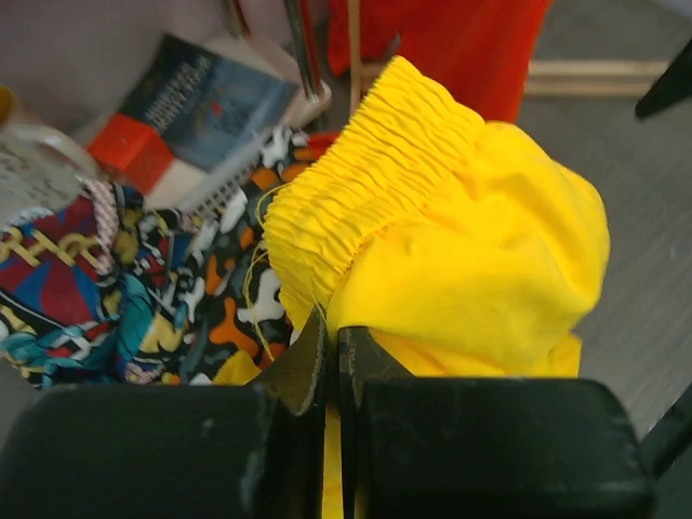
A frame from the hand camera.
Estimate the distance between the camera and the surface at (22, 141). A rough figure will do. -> Approximately 41 cm.
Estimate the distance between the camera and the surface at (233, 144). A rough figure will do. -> Approximately 50 cm.
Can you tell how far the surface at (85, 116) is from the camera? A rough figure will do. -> Approximately 56 cm.
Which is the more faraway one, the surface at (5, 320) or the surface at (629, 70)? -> The surface at (629, 70).
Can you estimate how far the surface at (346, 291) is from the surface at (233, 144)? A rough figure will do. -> Approximately 42 cm.
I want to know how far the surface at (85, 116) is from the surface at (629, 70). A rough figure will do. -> Approximately 72 cm.
